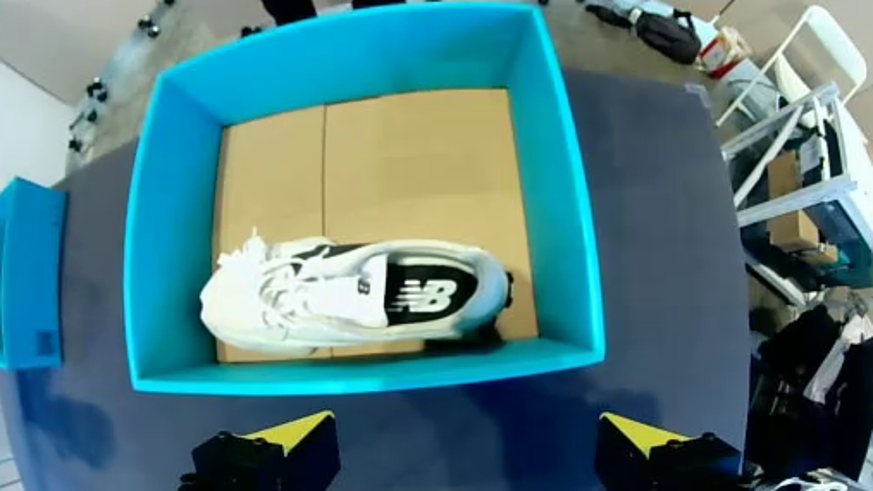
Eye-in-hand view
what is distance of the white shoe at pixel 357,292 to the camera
It's roughly 25.2 centimetres from the lens.
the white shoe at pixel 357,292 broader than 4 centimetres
yes
